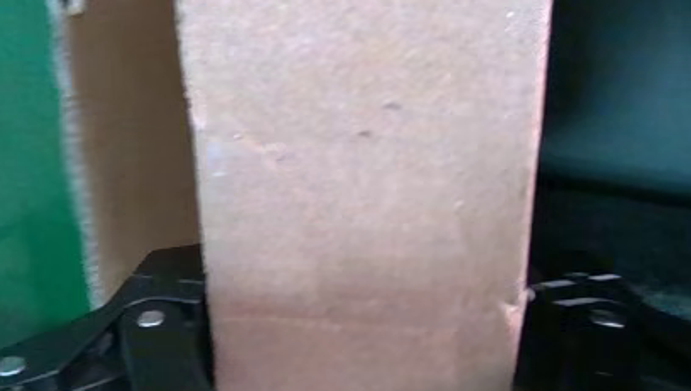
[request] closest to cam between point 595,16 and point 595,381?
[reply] Point 595,381.
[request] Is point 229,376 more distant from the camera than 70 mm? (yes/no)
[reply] Yes.
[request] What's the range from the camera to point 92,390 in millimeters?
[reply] 112 mm.
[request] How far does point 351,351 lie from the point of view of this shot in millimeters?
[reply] 130 mm.
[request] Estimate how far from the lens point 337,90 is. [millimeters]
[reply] 117 mm.
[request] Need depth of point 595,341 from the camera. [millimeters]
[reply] 119 mm.
